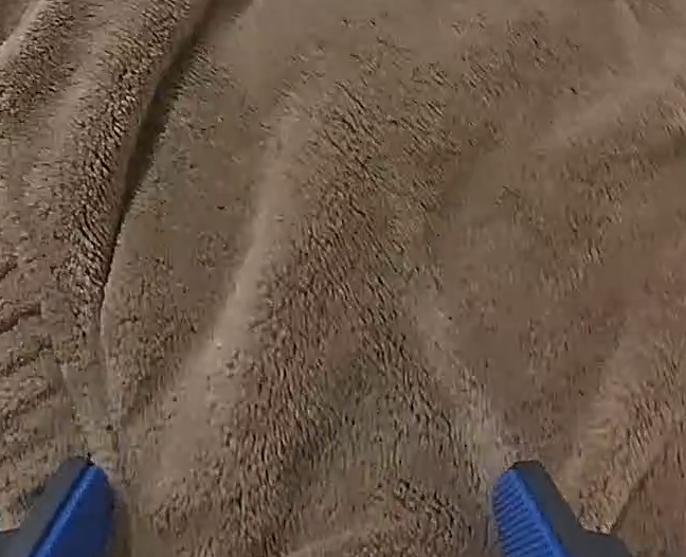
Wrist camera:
<question>farther from camera: point (298, 158) than point (682, 453)? True or false?</question>
<answer>true</answer>
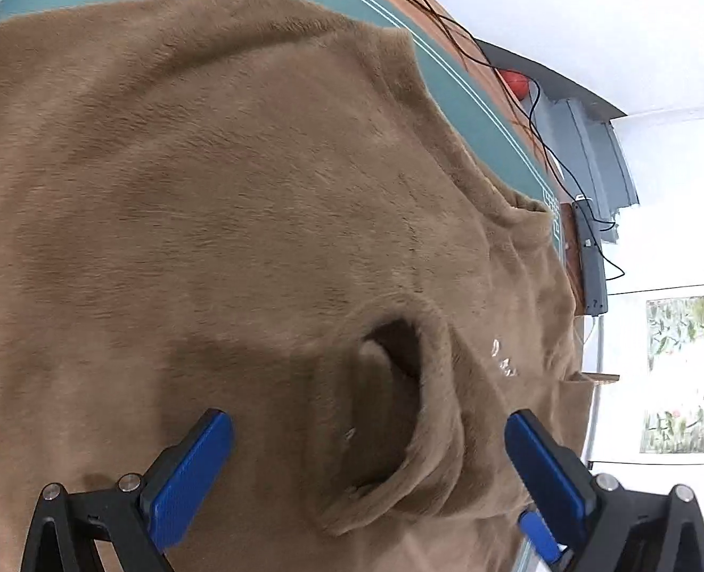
<question>farther from camera: point (465, 167) than point (154, 450)? True or false?</question>
<answer>true</answer>
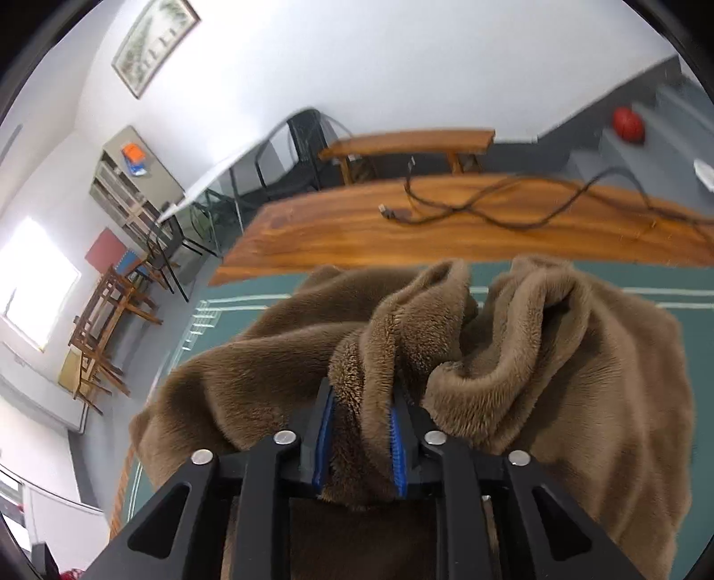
<question>farther from camera: point (424, 136) than point (535, 200)? True or false?</question>
<answer>true</answer>
